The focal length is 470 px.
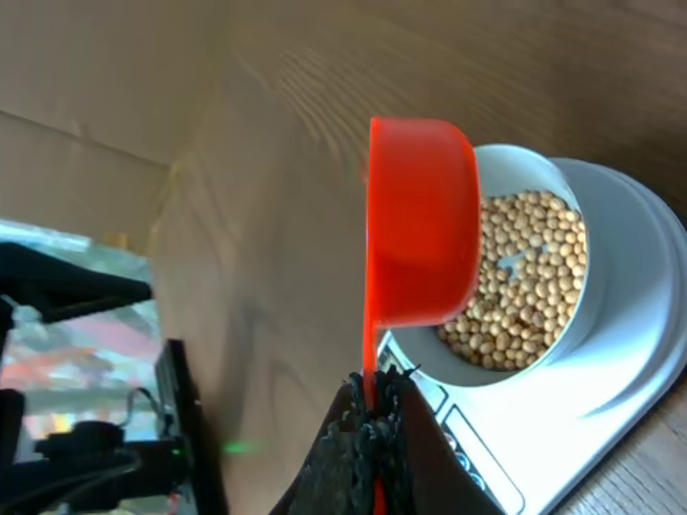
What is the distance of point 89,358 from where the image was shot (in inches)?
44.58

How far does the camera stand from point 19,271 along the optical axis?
26.0 centimetres

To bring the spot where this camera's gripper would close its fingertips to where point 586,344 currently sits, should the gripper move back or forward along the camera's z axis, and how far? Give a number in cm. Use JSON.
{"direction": "forward", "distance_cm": 11.8}

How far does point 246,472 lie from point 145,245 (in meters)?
0.66

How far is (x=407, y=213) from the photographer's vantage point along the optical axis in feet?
0.37

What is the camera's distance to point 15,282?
259 mm

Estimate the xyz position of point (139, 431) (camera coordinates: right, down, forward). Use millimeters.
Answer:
(-277, 237, 643)

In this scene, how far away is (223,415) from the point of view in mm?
563

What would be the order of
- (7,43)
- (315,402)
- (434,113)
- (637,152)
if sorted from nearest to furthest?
(637,152) < (434,113) < (315,402) < (7,43)

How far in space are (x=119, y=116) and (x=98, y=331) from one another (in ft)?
1.71

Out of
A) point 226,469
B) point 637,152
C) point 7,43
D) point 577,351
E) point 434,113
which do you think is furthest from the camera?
point 7,43

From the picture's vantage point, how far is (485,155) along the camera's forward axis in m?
0.23

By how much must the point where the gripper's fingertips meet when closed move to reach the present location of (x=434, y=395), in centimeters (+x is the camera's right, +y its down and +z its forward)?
(5.5, 5.5, 20.4)

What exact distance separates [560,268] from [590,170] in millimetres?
53

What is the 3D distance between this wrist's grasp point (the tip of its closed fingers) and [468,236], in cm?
5.1

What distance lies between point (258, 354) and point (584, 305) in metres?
0.41

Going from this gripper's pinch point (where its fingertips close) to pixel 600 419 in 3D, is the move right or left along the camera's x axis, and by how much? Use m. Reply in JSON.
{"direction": "right", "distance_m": 0.119}

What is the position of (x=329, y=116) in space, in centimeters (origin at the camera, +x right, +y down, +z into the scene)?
(-1.5, -15.9, 52.4)

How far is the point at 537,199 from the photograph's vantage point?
0.784 ft

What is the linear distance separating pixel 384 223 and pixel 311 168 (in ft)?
1.42

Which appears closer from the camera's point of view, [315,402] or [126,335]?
[315,402]

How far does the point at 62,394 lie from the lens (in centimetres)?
115.4

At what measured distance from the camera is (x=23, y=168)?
844mm

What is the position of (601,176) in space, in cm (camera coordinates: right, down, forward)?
(12.8, -4.0, 22.3)

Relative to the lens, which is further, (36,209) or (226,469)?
(36,209)

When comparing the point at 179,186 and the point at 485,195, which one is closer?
the point at 485,195

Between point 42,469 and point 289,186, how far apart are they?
0.39 metres
